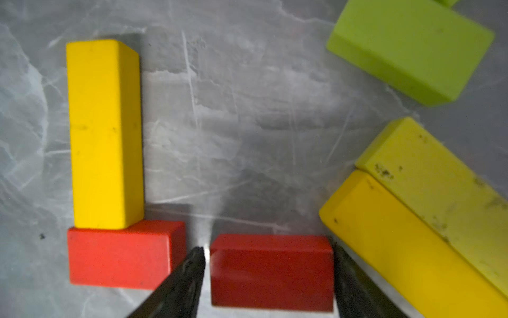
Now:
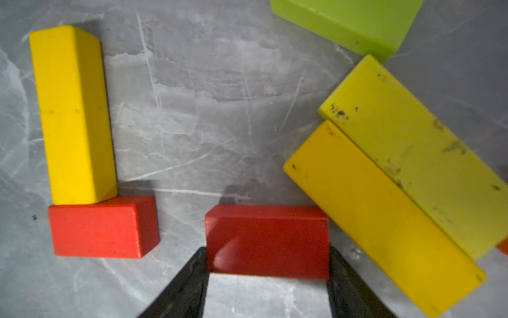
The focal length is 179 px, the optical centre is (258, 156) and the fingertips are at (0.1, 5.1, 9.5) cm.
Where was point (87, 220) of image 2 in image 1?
[112, 247]
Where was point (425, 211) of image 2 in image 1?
[472, 264]
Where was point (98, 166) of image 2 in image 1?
[130, 188]
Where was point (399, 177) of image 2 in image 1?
[446, 233]
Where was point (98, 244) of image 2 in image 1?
[122, 273]
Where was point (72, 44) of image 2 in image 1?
[115, 60]
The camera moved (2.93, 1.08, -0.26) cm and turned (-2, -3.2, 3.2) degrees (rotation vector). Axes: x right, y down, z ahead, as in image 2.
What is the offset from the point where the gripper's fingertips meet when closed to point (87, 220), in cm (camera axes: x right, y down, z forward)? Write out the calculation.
In image 1: (112, 247)
Lens distortion: small
Corrected for the turn = (112, 247) rotated by (2, 3.2, -3.2) degrees = (135, 243)
Shift in x = 135 − 87 = 48 px
Pixels from centre = 135 − 258 = -123 px
Depth = (focal length × move right − pixels from centre × move ahead) ÷ shift = (179 × 2.93 − (-123) × (-0.26)) ÷ 48 = (524.47 − 31.98) ÷ 48 = 492.49 ÷ 48 = 10.3 cm
Right of the camera ≈ -10.0 cm
Down from the camera ≈ 3.5 cm
Offset = (right, down, depth) − fingertips = (-10.0, 3.5, 10.3) − (0.1, 5.1, 9.5) = (-10.1, -1.6, 0.8) cm
Between the fingers? no
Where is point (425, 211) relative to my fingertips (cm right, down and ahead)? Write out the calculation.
In image 1: (472, 264)
Lens distortion: small
Corrected for the turn = (472, 264) rotated by (2, 3.2, -3.2) degrees = (499, 250)
Shift in x = 499 − 425 = 74 px
Pixels from centre = 499 − 258 = 241 px
Depth = (focal length × move right − pixels from centre × move ahead) ÷ shift = (179 × 2.93 − 241 × (-0.26)) ÷ 74 = (524.47 − (-62.66)) ÷ 74 = 587.13 ÷ 74 = 7.9 cm
Right of the camera = (x − centre x) × depth ÷ focal length = (425 − 258) × 7.9 ÷ 179 = 7.4 cm
Down from the camera = (y − centre y) × depth ÷ focal length = (211 − 156) × 7.9 ÷ 179 = 2.4 cm
Offset = (right, down, depth) − fingertips = (7.4, 2.4, 7.9) − (0.1, 5.1, 9.5) = (7.3, -2.7, -1.6) cm
Between the fingers? no
